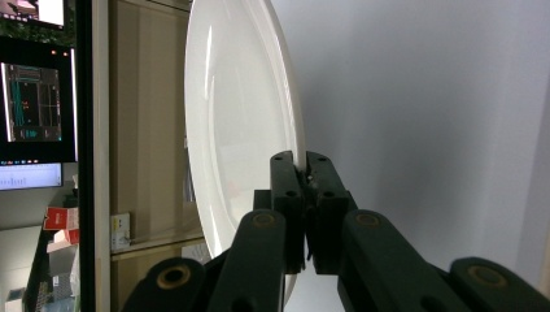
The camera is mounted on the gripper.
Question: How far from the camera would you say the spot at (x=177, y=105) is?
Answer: Its depth is about 132.6 cm.

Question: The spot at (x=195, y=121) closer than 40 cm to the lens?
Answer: Yes.

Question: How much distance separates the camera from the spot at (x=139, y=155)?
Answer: Approximately 125.0 cm.

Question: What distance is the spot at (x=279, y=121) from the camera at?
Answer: 16.5 cm from the camera.

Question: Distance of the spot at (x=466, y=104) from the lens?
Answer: About 13.8 cm.

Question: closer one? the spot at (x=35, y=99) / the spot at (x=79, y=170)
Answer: That's the spot at (x=79, y=170).

